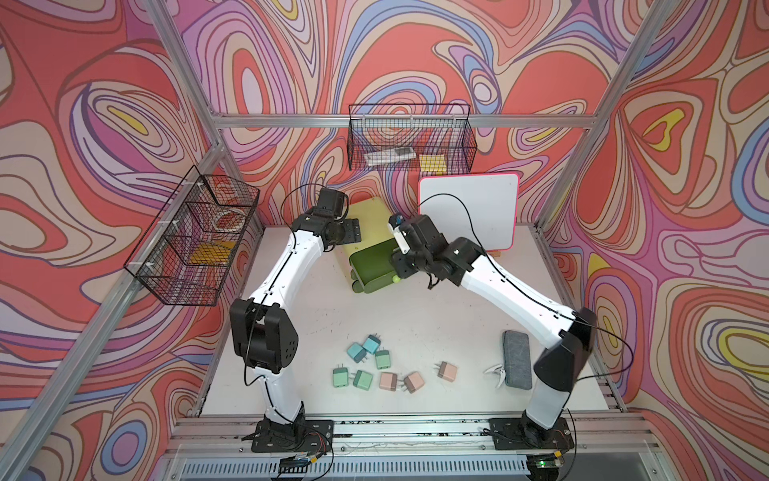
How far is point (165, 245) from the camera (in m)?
0.690
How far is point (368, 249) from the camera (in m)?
0.866
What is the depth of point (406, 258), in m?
0.690
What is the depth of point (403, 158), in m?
0.918
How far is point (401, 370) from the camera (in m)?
0.860
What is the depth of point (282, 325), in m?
0.481
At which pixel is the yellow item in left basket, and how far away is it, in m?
(215, 253), 0.729 m
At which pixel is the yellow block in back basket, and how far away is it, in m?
(437, 165), 0.839 m
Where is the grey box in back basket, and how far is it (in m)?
(392, 155), 0.908 m
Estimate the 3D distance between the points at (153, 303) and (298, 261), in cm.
44.1
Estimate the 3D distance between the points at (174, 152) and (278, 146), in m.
0.310
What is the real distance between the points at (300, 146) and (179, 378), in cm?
77.6
